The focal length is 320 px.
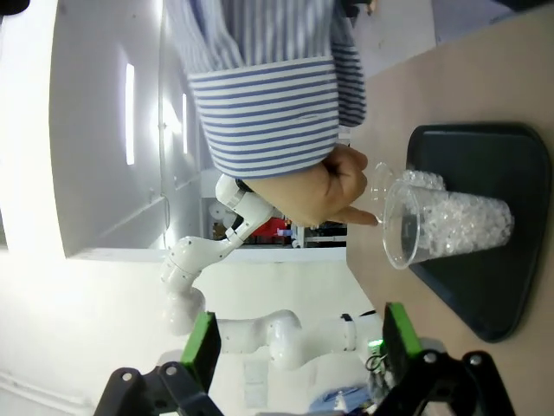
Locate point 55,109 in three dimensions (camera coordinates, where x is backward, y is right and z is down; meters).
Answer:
(-1.644, -1.409, -0.710)

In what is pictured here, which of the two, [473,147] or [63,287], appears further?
[63,287]

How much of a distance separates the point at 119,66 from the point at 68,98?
828 mm

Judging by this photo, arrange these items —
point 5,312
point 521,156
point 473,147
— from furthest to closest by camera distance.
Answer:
point 5,312
point 473,147
point 521,156

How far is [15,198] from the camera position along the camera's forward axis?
156.2cm

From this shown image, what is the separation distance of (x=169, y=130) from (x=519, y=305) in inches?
156.92

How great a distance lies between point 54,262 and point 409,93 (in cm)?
187.9

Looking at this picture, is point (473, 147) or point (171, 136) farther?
point (171, 136)

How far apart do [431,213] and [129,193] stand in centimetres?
288.0

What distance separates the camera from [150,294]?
1.50 m

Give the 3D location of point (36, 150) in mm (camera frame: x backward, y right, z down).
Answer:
(-1558, -1463, -423)

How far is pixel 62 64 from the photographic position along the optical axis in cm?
164.0

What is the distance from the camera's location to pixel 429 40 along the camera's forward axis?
1884 mm

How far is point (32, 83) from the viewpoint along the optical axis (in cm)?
148.1

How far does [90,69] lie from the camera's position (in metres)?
1.98

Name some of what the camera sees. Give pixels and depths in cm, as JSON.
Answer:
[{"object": "taller cup", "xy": [450, 224], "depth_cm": 29.8}]

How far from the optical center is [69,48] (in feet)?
5.50

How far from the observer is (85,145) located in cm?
203.0
